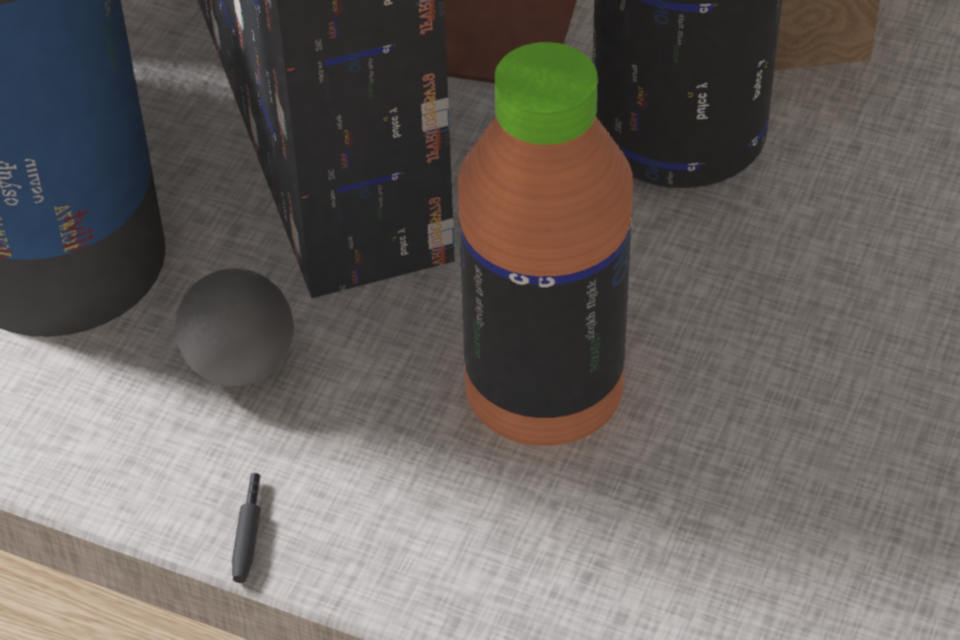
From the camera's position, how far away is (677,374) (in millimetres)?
750

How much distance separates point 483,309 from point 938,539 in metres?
0.164

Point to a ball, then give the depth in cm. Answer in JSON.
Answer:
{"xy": [234, 327], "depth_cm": 72.1}

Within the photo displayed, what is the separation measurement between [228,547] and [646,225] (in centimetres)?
19.9

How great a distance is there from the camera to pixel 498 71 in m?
0.643

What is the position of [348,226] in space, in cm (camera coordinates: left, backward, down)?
(4.5, -75.4, -3.2)

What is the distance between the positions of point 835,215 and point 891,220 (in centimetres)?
2.0

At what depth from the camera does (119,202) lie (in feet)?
2.423

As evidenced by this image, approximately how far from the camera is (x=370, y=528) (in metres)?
0.710

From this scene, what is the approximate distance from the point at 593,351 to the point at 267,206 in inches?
6.43

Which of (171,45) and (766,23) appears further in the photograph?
(171,45)

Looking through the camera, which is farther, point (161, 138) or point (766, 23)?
point (161, 138)

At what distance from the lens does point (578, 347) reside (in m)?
0.695

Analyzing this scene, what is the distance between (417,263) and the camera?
2.556 ft

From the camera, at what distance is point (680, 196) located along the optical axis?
2.642 feet

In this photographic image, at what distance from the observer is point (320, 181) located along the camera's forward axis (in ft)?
2.407

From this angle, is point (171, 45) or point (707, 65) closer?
point (707, 65)

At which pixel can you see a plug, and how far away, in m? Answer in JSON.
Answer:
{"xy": [246, 532], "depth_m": 0.702}

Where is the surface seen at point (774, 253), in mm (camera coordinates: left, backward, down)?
(-105, -786, -24)
